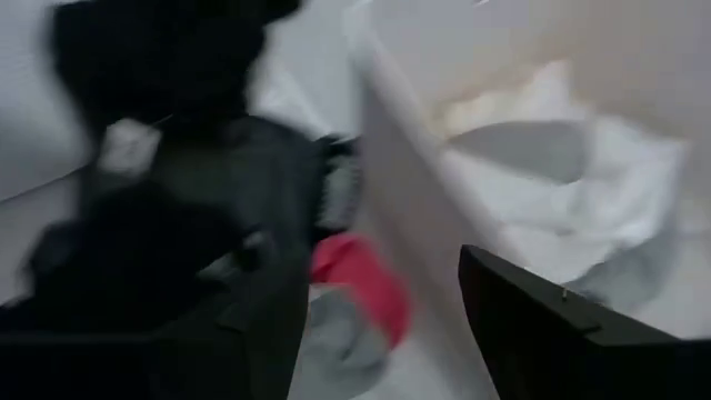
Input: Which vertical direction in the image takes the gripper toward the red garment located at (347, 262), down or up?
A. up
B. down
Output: B
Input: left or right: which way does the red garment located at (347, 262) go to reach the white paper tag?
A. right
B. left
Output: B
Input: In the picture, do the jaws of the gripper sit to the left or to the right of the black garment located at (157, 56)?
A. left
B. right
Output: B
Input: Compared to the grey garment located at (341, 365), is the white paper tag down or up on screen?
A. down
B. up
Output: B
